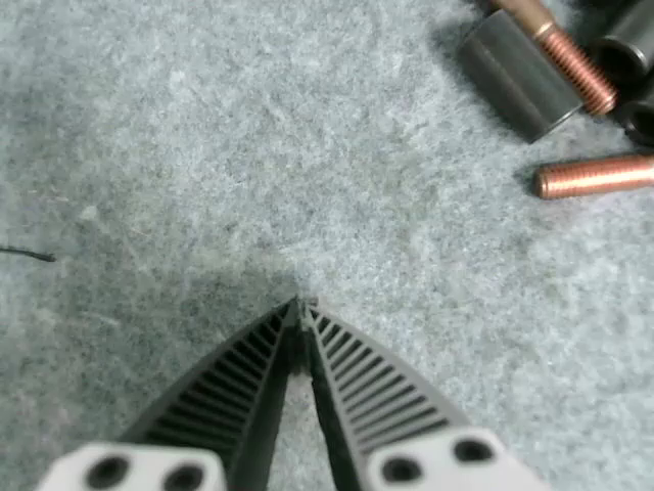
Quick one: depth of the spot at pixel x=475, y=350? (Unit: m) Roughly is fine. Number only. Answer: 0.13
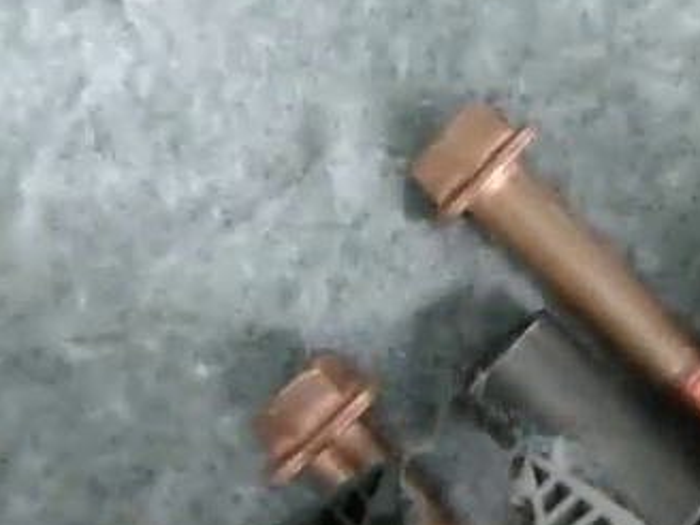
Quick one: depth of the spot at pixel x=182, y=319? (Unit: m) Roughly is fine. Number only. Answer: 0.15
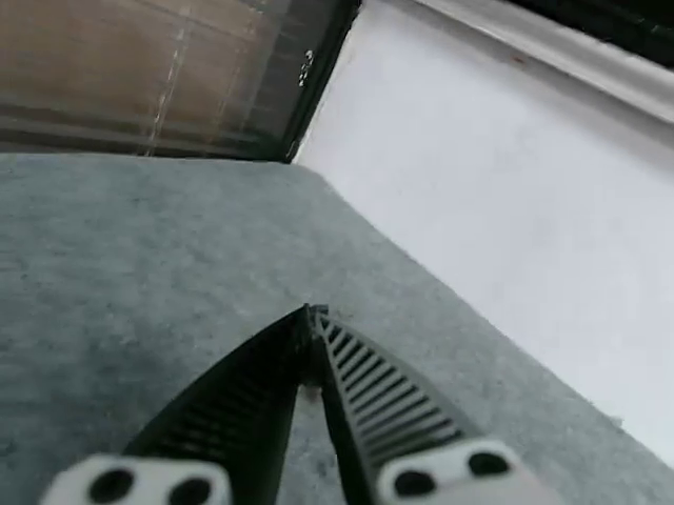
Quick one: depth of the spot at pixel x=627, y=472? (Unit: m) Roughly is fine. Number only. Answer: 0.38
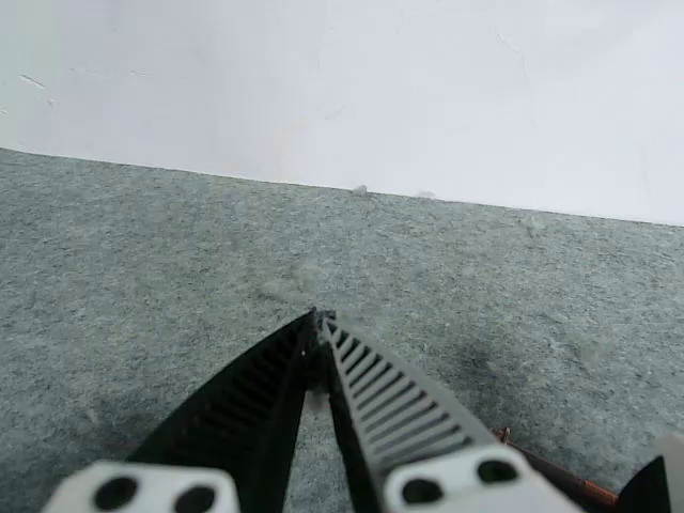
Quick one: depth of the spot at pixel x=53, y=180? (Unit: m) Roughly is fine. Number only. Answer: 0.43
